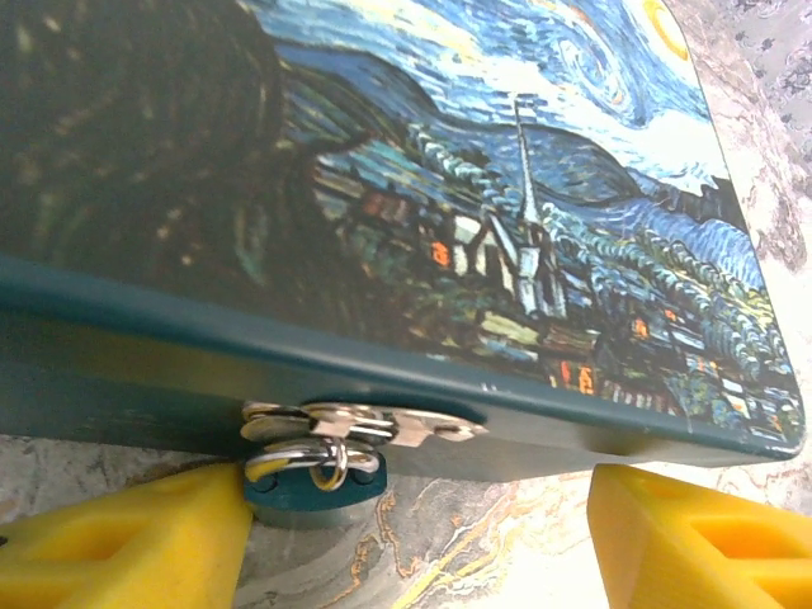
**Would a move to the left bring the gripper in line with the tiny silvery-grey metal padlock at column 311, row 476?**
Yep.

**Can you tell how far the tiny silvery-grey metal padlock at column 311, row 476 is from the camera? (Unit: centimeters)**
About 8.6 cm.

